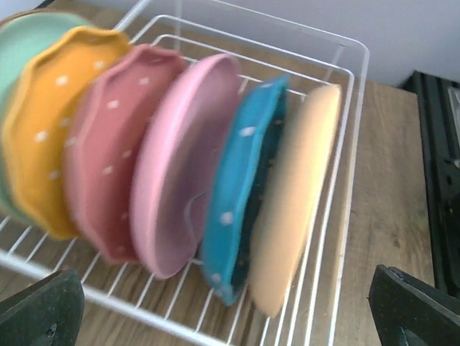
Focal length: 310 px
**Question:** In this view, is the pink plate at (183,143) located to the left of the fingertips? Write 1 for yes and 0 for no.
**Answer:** 1

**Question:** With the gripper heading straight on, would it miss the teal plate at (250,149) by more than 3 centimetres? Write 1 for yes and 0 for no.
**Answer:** 0

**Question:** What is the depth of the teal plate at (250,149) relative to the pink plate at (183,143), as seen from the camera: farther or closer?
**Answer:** closer

